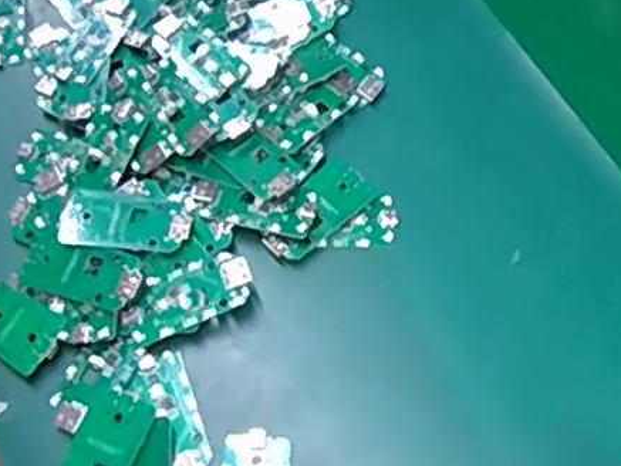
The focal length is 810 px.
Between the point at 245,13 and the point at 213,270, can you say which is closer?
the point at 213,270

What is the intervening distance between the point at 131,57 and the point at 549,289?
26.8cm

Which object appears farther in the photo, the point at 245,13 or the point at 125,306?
the point at 245,13

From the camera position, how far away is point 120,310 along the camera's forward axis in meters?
0.40

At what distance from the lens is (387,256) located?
1.392 feet

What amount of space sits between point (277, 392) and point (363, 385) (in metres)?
0.04

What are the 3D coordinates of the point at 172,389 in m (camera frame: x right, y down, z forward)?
(-0.066, 0.076, 0.397)

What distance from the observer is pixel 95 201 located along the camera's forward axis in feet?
1.38

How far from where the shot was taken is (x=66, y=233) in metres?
0.41

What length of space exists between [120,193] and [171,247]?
4.2 centimetres

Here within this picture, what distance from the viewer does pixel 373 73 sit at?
18.38 inches

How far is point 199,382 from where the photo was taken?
402 mm

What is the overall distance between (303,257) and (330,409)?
0.08 metres

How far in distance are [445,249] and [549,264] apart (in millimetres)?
54

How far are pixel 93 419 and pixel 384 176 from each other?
19.1 centimetres

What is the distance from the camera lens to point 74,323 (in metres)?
0.40

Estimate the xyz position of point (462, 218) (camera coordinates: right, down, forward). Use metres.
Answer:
(0.081, -0.008, 0.431)

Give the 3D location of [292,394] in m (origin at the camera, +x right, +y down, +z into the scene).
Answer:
(-0.009, 0.078, 0.397)

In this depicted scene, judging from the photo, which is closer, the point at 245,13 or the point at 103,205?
the point at 103,205

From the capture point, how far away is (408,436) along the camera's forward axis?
0.39 m

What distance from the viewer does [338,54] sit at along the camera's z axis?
0.47 m
